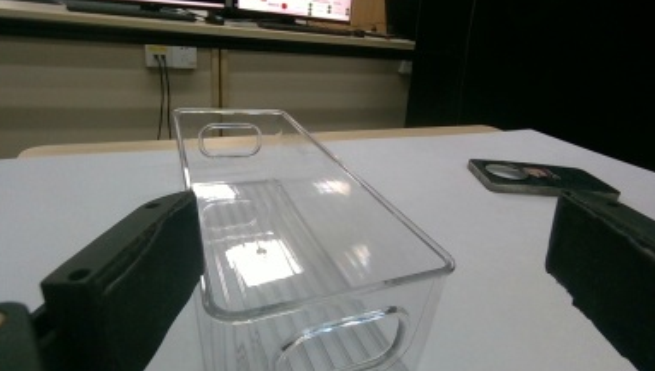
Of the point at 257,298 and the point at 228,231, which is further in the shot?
the point at 228,231

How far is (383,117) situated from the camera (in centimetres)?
199.3

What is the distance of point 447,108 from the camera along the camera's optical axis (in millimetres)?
1650

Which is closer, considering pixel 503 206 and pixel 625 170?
pixel 503 206

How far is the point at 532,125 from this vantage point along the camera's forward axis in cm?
149.1

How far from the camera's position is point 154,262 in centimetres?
7.1

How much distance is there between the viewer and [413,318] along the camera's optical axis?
152 mm

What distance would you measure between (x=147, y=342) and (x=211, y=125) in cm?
27.8

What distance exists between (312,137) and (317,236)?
0.250 feet

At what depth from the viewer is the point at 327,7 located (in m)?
1.915

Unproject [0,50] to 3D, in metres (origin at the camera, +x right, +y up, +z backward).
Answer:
(-0.981, 0.407, -1.122)

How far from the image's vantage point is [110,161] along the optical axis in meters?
0.390

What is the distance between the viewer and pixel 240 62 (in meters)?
1.497

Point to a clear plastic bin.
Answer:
[317,259]

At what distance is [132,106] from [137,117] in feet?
0.135

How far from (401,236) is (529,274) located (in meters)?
0.153

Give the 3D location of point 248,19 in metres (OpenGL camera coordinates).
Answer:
(-0.374, 0.791, -1.754)

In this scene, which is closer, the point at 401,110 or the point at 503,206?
the point at 503,206
